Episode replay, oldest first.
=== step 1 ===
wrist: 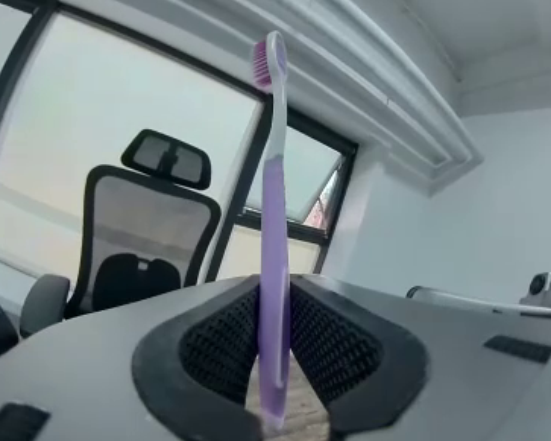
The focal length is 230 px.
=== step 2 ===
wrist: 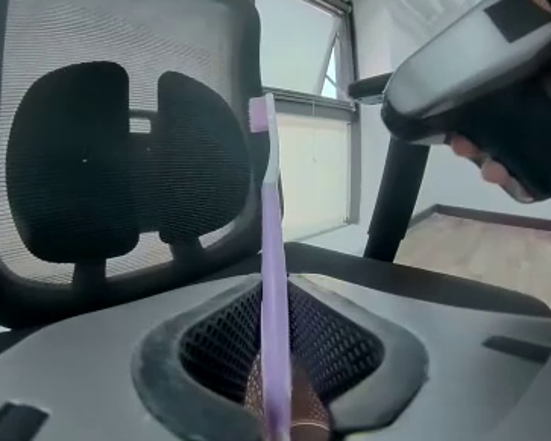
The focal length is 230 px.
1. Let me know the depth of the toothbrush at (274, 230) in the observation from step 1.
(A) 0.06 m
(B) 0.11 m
(B)
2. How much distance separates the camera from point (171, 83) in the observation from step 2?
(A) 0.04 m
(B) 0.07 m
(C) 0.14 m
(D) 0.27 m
(D)
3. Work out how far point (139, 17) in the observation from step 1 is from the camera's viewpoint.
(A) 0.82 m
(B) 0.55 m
(A)
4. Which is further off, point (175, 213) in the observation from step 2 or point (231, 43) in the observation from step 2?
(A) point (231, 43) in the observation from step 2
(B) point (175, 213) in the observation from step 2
(A)
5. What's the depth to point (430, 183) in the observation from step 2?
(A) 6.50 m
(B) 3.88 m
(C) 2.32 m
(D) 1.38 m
(C)
